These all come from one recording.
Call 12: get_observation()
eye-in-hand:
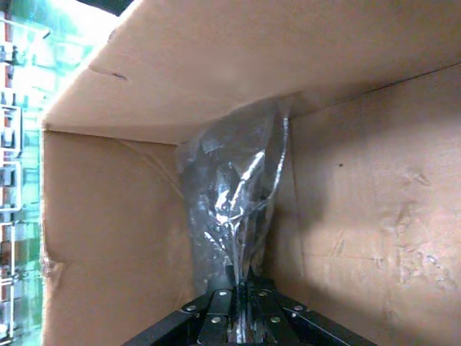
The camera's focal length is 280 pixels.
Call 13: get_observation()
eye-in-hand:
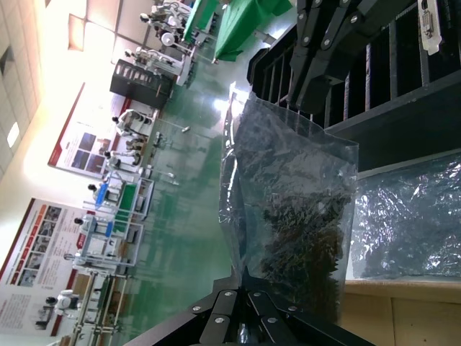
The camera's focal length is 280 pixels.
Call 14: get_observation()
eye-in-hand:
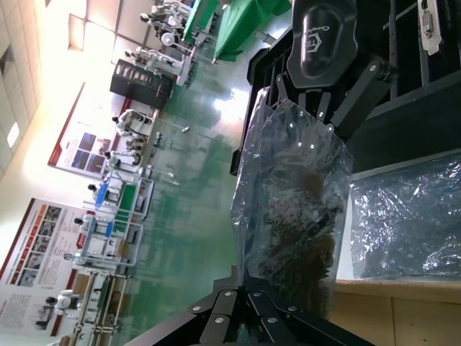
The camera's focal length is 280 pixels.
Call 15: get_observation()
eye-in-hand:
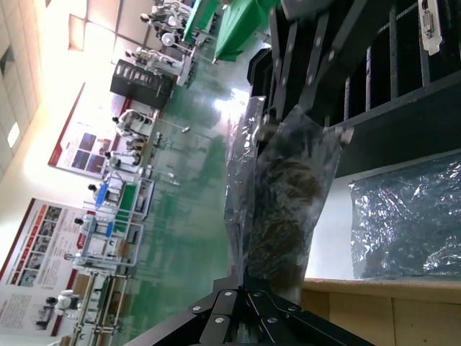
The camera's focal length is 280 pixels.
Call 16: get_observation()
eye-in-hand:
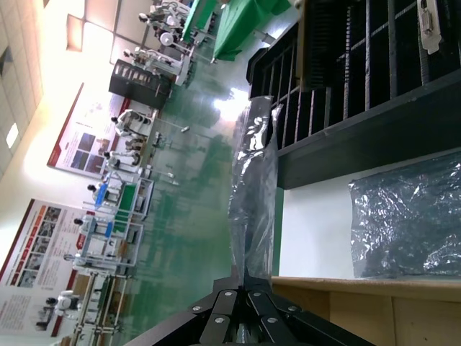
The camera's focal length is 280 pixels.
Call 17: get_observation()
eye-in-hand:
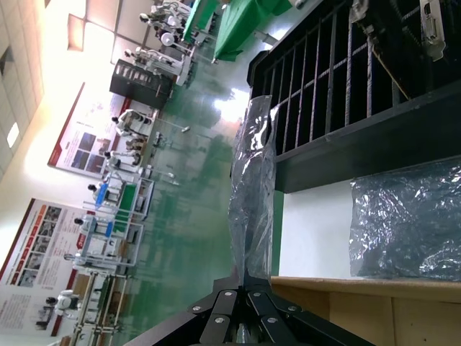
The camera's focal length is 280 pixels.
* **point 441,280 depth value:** 35.4 cm.
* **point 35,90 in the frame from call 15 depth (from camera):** 637.4 cm.
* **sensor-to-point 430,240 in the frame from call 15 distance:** 37.9 cm.
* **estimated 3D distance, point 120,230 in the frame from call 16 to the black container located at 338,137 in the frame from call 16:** 646.0 cm.
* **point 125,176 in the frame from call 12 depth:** 25.9 cm.
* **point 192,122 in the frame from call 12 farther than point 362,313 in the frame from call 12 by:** 4.1 cm.
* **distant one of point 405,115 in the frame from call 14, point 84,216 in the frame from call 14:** Point 84,216 in the frame from call 14.
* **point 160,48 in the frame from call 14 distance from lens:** 709.4 cm.
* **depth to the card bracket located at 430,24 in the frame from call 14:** 35.1 cm.
